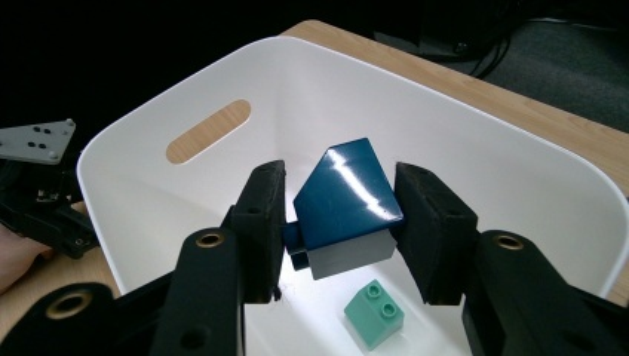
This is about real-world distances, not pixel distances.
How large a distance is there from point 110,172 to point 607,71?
1694 mm

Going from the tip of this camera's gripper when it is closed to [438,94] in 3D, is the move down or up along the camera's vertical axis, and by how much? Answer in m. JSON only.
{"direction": "up", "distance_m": 0.053}

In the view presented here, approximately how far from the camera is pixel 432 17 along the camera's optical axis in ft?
4.485

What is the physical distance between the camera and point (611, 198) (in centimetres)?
12.6

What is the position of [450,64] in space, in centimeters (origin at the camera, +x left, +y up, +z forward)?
(-61.6, 51.1, 144.9)

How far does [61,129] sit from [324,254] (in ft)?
1.002

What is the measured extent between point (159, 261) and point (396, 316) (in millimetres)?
168

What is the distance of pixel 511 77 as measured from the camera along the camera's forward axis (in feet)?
4.350

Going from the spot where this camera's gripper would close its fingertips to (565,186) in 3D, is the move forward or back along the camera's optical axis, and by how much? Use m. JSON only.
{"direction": "forward", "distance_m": 0.034}

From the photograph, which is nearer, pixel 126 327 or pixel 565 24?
pixel 126 327

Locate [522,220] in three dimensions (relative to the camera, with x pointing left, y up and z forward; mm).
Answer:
(-118, -24, 181)

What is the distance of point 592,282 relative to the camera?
0.386 ft

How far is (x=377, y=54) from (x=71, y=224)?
432 mm

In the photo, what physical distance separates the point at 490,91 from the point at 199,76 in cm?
33.4

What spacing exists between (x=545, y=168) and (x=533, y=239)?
0.160 feet

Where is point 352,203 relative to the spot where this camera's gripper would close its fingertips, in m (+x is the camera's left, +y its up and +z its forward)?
(-0.003, -0.001, -0.018)

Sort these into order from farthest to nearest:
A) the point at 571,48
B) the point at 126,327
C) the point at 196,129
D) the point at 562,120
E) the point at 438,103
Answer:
1. the point at 571,48
2. the point at 196,129
3. the point at 562,120
4. the point at 438,103
5. the point at 126,327

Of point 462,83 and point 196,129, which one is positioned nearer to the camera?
point 462,83

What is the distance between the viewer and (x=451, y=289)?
0.078 meters

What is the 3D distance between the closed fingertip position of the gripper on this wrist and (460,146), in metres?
0.110

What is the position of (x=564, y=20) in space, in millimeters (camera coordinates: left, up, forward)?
(-1160, 730, 1481)

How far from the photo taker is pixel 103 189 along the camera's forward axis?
0.681ft

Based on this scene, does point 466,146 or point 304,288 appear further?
point 304,288

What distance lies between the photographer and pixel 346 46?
50.9 centimetres

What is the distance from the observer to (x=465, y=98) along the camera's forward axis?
0.387 m

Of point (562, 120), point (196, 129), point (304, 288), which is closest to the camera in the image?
point (304, 288)

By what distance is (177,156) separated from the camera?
1.411 feet
